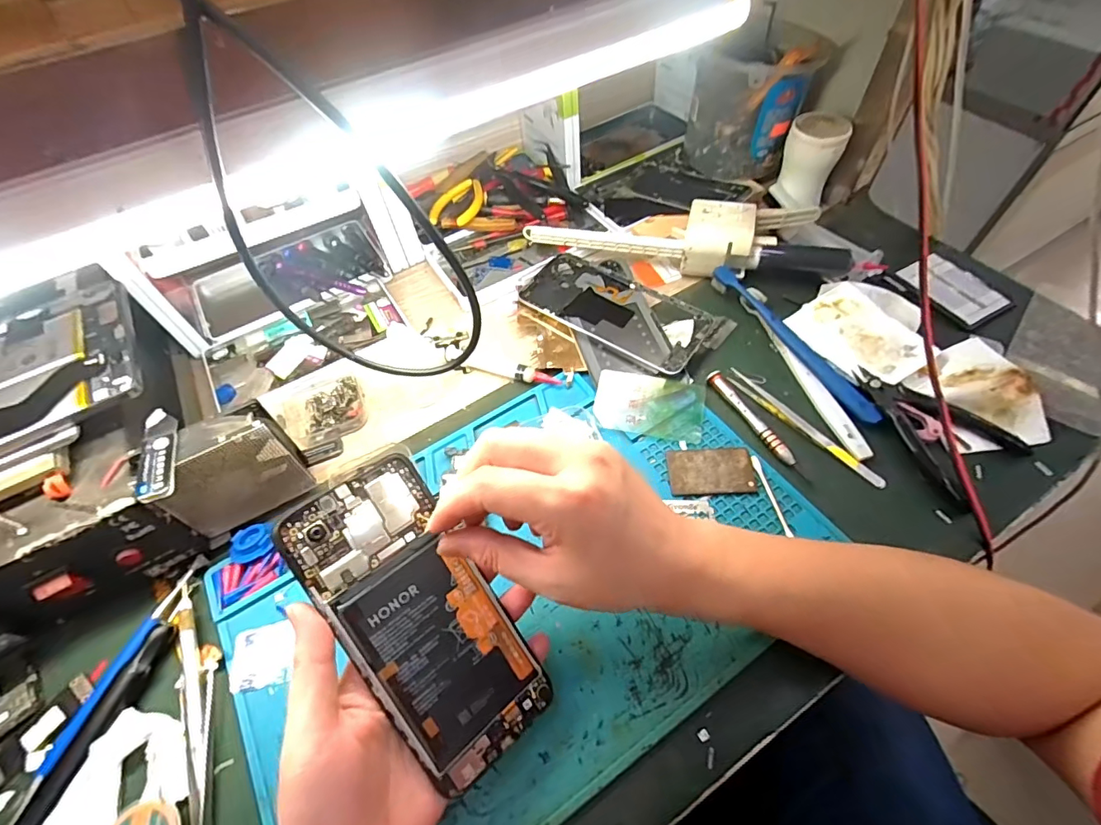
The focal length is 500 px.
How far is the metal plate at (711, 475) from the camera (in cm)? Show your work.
Edges: (668, 474), (754, 469)
True size parallel to the image plane ≈ 6.4 cm
Size in the image = √((754 - 668)² + (474 - 469)²) = 86 px
Depth = focal length · true size / size in the image = 500 · 6.4 / 86 = 37.2 cm
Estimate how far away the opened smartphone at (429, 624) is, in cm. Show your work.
Edges: (327, 481), (505, 751)
True size parallel to the image plane ≈ 16.9 cm
Size in the image = √((505 - 327)² + (751 - 481)²) = 323 px
Depth = focal length · true size / size in the image = 500 · 16.9 / 323 = 26.2 cm
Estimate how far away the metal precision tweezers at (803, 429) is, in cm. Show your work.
Edges: (728, 373), (885, 487)
True size parallel to the image plane ≈ 14.8 cm
Size in the image = √((885 - 728)² + (487 - 373)²) = 194 px
Depth = focal length · true size / size in the image = 500 · 14.8 / 194 = 38.1 cm
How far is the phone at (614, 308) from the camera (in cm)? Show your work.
Edges: (534, 275), (713, 349)
True size parallel to the image plane ≈ 17.7 cm
Size in the image = √((713 - 534)² + (349 - 275)²) = 194 px
Depth = focal length · true size / size in the image = 500 · 17.7 / 194 = 45.6 cm
